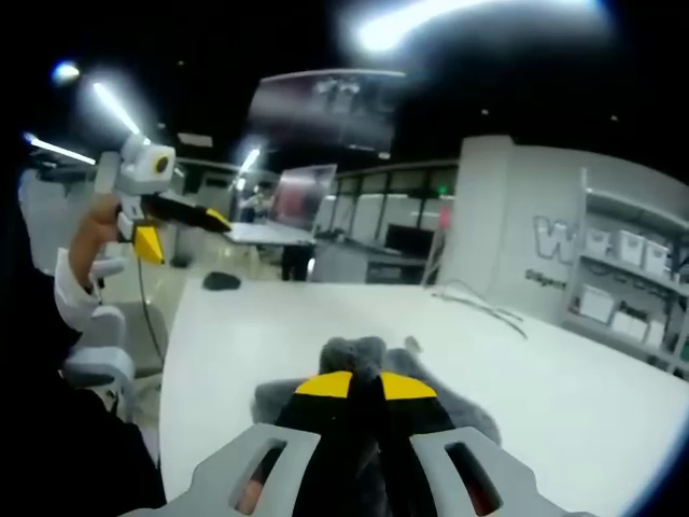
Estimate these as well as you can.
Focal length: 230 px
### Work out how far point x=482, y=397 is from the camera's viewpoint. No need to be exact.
The camera is 27 centimeters from point x=482, y=397.

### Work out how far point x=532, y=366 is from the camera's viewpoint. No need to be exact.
The camera is 37 centimeters from point x=532, y=366.

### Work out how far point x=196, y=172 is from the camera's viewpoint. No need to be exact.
The camera is 394 centimeters from point x=196, y=172.

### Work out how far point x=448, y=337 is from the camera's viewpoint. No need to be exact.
The camera is 49 centimeters from point x=448, y=337.

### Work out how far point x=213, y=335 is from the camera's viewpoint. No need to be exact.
The camera is 29 centimeters from point x=213, y=335.

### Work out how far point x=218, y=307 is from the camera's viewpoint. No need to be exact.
The camera is 38 centimeters from point x=218, y=307.

